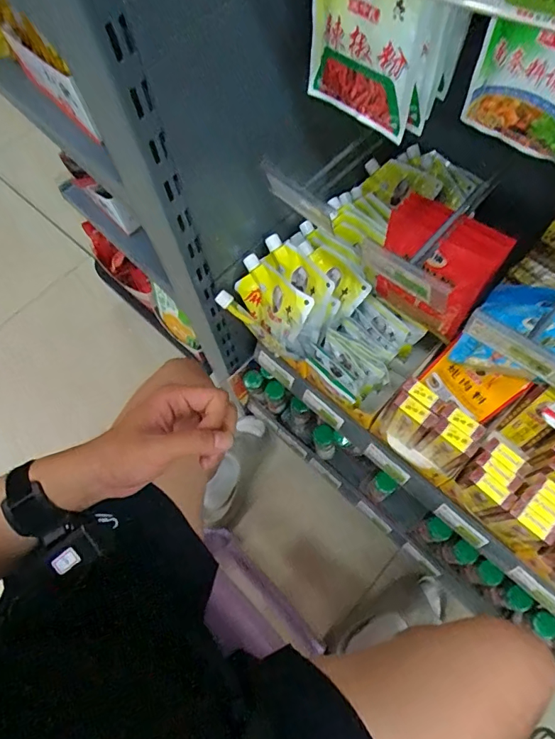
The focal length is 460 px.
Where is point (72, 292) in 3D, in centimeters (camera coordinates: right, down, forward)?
(-58.8, -22.1, 133.1)

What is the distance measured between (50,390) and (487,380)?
52.41 inches

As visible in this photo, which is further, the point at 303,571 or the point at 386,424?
the point at 303,571

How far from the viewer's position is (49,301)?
4.362 ft

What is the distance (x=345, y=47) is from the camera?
391mm

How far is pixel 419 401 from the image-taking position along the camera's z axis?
25.84 inches

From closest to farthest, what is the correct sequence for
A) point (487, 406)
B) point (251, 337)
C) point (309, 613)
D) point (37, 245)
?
1. point (487, 406)
2. point (251, 337)
3. point (309, 613)
4. point (37, 245)

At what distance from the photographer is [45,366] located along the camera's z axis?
4.780ft

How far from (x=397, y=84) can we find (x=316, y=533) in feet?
3.263

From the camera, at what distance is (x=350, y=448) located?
2.990 ft

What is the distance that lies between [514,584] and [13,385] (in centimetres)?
144.7

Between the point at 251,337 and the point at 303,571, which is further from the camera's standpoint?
the point at 303,571

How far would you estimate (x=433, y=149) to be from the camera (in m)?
0.796

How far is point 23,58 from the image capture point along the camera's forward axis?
0.674m

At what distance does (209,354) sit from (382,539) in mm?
593

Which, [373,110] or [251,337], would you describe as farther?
[251,337]

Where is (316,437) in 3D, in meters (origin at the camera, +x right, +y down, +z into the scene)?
(0.077, 0.133, 0.907)

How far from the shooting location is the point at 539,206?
2.223 ft

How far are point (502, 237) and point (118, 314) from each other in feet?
3.795

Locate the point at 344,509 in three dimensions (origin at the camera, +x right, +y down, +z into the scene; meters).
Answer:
(0.165, 0.344, 1.138)

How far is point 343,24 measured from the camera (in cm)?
38.0

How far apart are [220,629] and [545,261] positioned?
0.682 metres

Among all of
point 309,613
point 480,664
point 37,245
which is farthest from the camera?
point 37,245
